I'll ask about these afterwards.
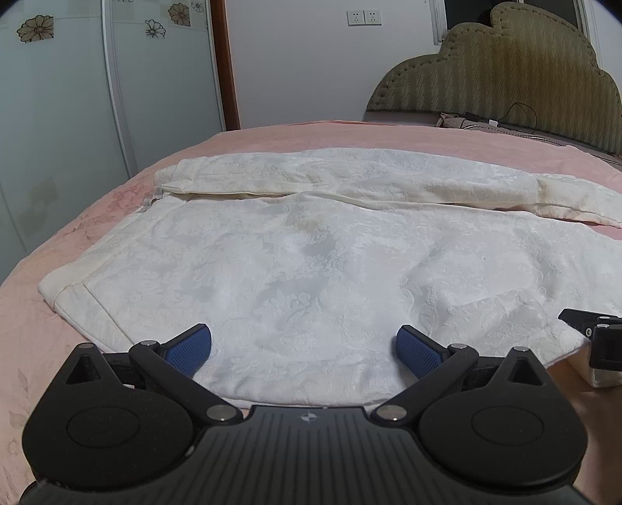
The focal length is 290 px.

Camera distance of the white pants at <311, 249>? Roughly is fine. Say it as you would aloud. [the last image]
twenty-two centimetres
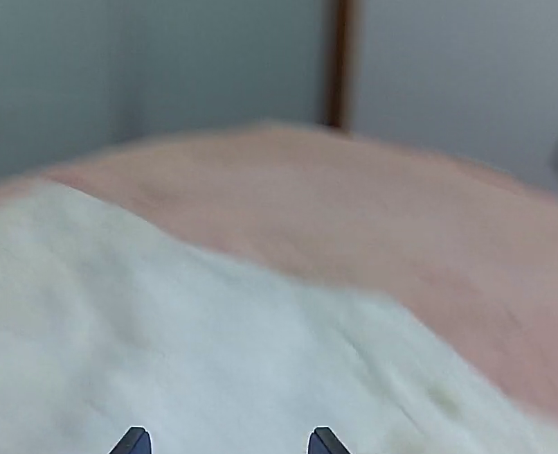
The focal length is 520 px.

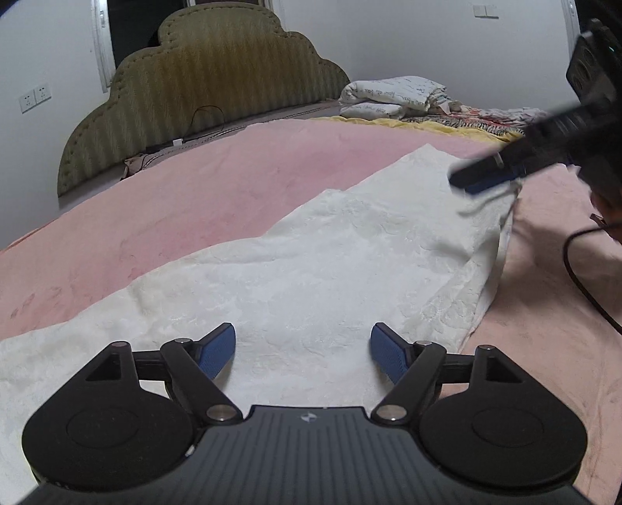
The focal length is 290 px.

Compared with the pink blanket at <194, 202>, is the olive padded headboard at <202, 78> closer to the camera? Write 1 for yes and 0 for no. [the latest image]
0
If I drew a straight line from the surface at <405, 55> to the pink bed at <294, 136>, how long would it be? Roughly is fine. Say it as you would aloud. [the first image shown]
one hundred twelve centimetres
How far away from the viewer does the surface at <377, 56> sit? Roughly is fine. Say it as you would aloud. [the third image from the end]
one hundred twenty-three centimetres
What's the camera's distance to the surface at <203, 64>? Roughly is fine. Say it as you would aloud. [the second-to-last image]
one hundred thirty-two centimetres
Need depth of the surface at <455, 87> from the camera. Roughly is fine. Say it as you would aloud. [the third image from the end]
one hundred eighteen centimetres
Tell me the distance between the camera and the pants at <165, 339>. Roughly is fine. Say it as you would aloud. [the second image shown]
twenty-eight centimetres
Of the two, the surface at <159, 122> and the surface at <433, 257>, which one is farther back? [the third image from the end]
the surface at <159, 122>
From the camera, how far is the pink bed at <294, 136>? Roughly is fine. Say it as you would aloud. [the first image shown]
sixty-one centimetres
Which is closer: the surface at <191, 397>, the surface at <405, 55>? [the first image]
the surface at <191, 397>
